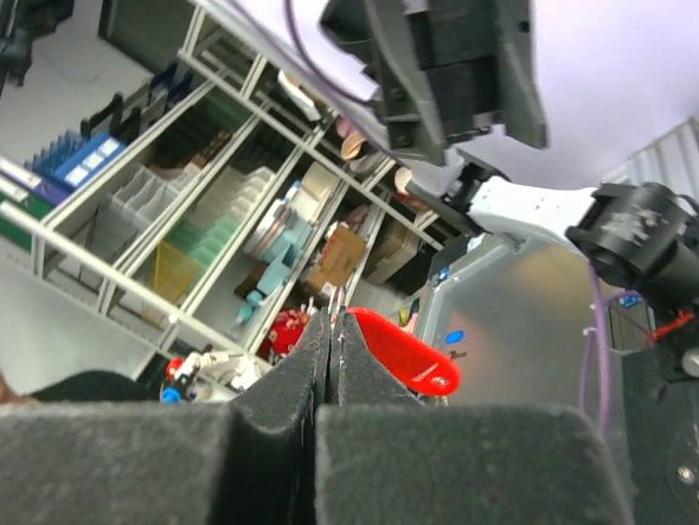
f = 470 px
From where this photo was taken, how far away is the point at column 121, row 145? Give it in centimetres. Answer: 213.4 cm
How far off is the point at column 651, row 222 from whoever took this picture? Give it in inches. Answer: 15.8 in
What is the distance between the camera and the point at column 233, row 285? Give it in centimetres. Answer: 249.0 cm
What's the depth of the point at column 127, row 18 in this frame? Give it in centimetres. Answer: 287.2 cm
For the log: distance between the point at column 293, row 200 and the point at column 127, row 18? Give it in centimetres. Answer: 164.4 cm
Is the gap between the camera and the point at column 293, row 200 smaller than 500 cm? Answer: yes
